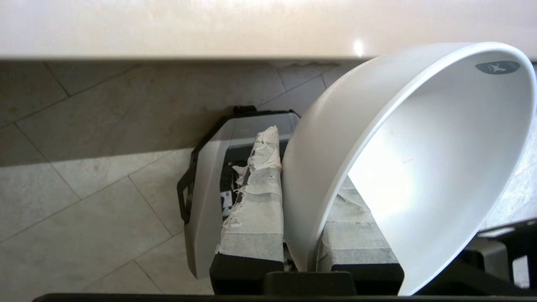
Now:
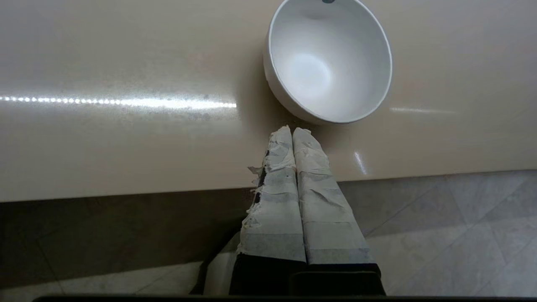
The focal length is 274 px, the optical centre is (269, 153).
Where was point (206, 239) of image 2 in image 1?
[196, 127]
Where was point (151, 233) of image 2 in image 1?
[137, 119]
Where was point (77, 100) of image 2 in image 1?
out of view
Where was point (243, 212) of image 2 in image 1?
[234, 100]
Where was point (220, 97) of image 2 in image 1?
out of view
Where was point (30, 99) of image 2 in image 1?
out of view
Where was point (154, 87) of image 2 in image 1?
out of view
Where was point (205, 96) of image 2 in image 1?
out of view
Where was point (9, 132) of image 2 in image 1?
out of view
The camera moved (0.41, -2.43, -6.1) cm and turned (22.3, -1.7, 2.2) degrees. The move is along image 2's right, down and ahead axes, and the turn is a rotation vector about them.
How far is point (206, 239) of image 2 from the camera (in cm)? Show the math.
Same point in image 1: (196, 127)
Lens distortion: small
Without the rotation = (196, 127) rotated by (-22.3, 1.7, -2.2) degrees = (203, 239)
Disparity in x = 203 - 206 = -3 px, too small to triangulate
Depth by eye ≈ 109.7 cm
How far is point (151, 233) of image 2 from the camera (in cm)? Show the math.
Same point in image 1: (137, 119)
Lens distortion: small
Without the rotation = (137, 119) rotated by (-22.3, 1.7, -2.2) degrees = (144, 232)
Disparity in x = 144 - 151 = -7 px, too small to triangulate
Depth by eye ≈ 103.6 cm
